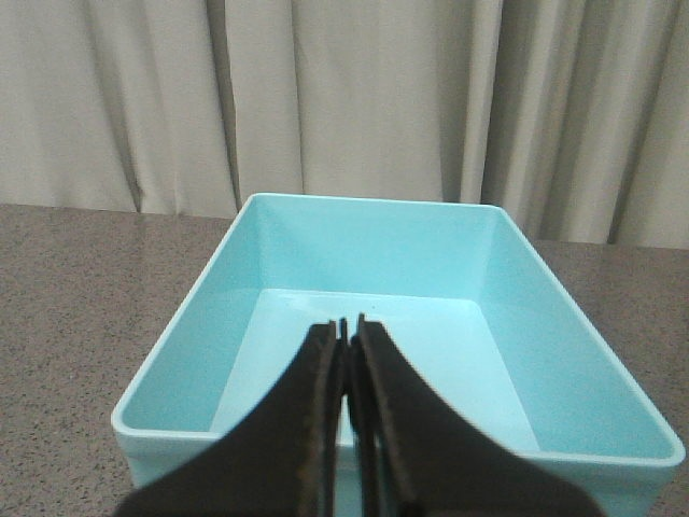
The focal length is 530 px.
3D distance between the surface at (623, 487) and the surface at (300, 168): 0.495 m
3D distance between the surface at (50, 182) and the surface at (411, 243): 0.494 m
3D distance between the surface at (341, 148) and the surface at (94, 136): 0.310 m
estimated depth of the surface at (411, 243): 0.506 m
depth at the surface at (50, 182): 0.698 m
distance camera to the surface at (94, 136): 0.664 m
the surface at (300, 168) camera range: 0.646 m
